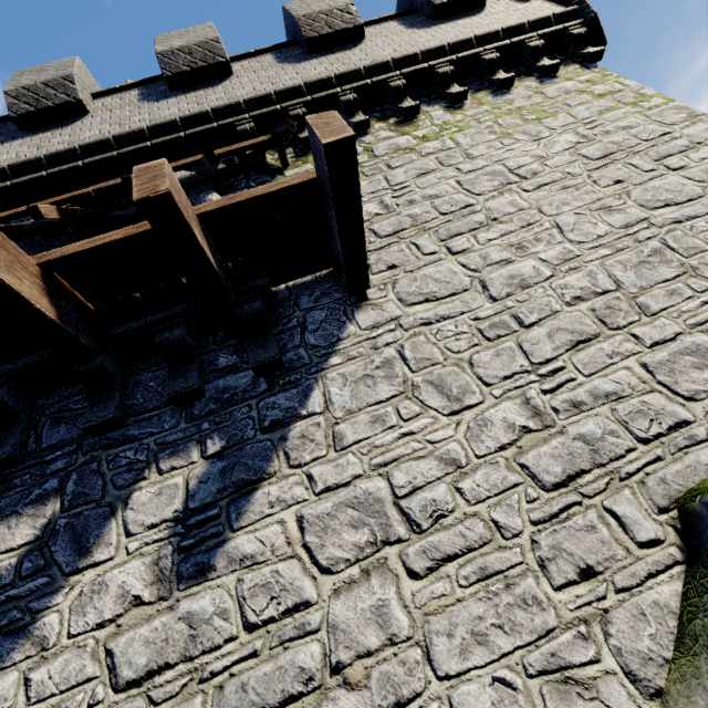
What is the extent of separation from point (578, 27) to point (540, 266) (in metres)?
6.74

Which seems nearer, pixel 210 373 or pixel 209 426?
pixel 209 426

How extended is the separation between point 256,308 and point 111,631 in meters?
2.96

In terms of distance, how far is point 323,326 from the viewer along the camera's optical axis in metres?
4.11

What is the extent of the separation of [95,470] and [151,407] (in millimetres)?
739

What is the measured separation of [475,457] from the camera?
312 cm

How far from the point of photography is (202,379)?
12.5 feet

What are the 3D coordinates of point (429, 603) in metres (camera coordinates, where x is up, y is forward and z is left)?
(-1.83, 2.59, -0.55)

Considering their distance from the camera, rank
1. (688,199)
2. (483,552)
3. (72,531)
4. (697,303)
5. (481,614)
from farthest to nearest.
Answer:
(688,199) > (697,303) > (72,531) > (483,552) > (481,614)

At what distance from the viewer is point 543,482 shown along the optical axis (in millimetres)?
2951

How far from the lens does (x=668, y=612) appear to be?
2.42m

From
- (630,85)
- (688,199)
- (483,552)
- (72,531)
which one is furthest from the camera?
(630,85)

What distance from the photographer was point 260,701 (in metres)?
2.39

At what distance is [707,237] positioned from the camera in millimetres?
4238

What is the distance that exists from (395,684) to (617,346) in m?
3.51

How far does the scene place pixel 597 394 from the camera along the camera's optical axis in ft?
10.9

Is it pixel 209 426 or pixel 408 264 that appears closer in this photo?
pixel 209 426

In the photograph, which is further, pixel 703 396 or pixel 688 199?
pixel 688 199

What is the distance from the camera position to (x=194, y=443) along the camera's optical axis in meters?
3.49

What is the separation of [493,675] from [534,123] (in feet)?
24.4

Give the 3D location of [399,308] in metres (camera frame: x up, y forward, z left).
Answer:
(0.54, 4.14, -0.54)

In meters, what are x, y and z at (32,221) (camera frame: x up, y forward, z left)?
(2.20, 5.88, 5.34)

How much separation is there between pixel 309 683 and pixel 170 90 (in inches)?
385
